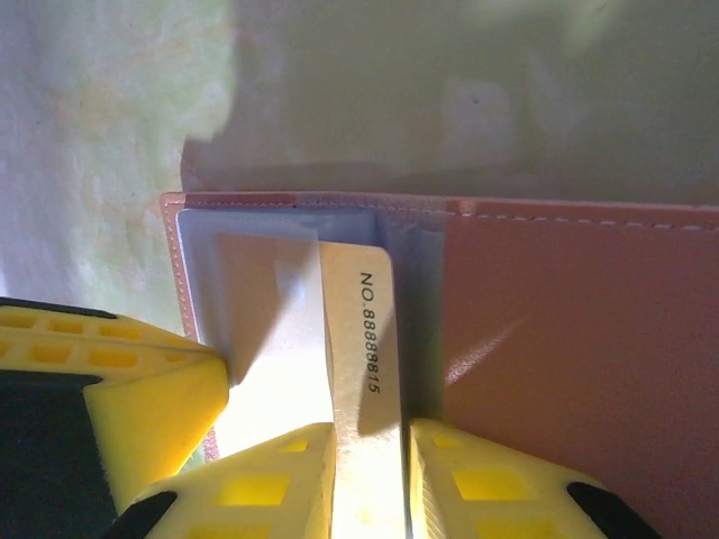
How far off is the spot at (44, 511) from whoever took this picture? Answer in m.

The depth at the spot at (44, 511) is 0.086 m.

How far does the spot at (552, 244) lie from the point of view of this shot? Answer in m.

The z-distance from the camera to the spot at (552, 244) is 0.070 m.

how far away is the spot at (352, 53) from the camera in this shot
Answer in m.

The spot at (352, 53) appears at a camera distance of 0.088 m.

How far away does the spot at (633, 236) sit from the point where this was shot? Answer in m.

Relative to the camera, the spot at (633, 236) sits at a depth of 0.063 m.

